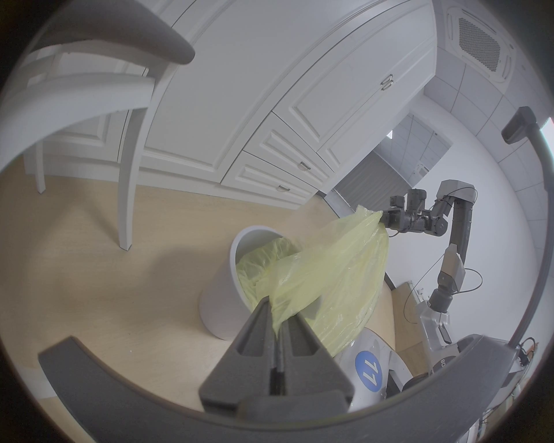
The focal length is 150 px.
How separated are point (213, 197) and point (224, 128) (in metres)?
0.330

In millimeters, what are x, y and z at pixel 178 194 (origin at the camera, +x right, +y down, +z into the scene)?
(-395, -111, 528)

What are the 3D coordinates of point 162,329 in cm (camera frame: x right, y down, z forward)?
(-25.2, 23.6, 23.1)

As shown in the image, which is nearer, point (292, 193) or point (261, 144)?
point (261, 144)

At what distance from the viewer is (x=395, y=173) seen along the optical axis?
15.850ft

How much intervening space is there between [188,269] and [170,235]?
0.408ft

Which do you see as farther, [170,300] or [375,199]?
[375,199]

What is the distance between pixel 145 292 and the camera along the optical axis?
0.847 feet

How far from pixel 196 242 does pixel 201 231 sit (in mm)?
57

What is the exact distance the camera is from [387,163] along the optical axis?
4.926 m

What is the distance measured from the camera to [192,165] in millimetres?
478

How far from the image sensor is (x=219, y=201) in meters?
0.679

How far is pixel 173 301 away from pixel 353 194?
614.2 centimetres

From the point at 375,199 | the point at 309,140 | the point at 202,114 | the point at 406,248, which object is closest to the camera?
the point at 202,114

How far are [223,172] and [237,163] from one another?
0.068 m

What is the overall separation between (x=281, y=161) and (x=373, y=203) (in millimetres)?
5815

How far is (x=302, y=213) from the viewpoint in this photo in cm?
136.2

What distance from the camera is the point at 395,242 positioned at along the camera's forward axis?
6.442 ft

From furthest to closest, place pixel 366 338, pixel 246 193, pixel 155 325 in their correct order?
1. pixel 246 193
2. pixel 366 338
3. pixel 155 325

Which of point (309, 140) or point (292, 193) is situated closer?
point (309, 140)

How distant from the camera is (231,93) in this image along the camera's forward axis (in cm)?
34.5

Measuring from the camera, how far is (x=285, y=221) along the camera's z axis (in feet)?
3.310

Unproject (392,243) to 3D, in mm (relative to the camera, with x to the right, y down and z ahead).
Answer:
(1811, 335, 1983)
